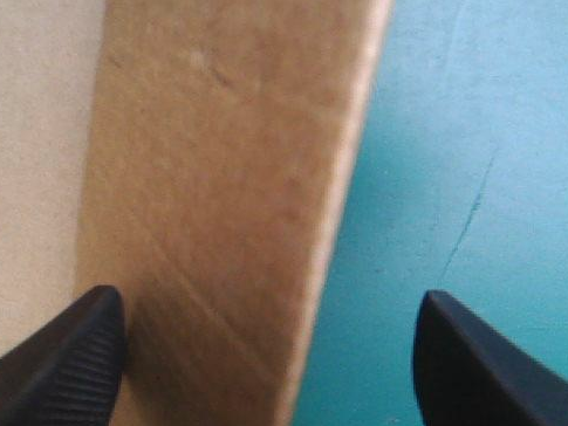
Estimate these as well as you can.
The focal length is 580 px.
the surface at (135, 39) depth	135mm
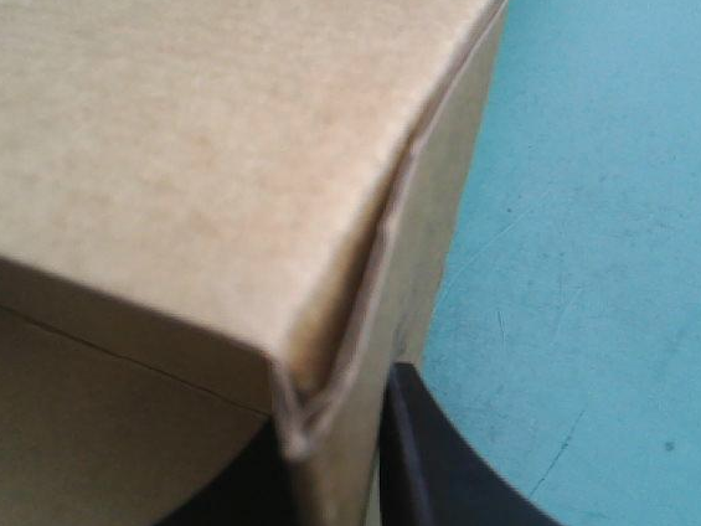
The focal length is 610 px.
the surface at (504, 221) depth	286mm
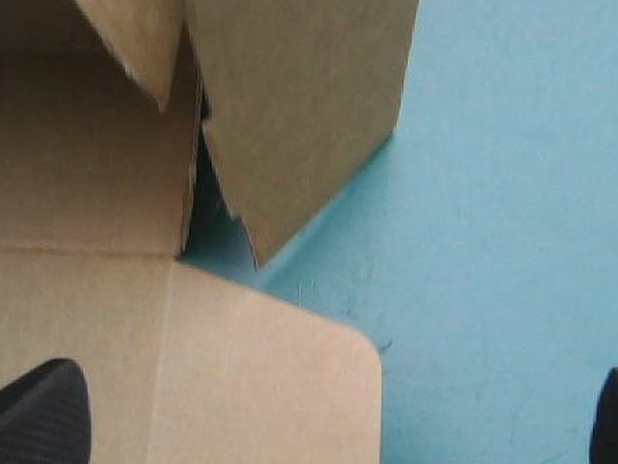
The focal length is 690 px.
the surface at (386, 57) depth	254mm
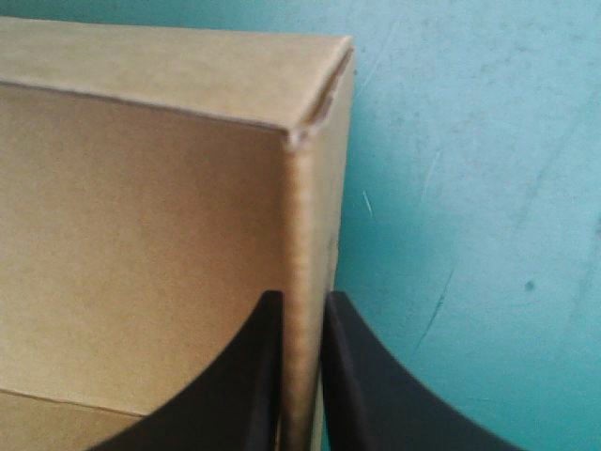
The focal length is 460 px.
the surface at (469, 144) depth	191mm
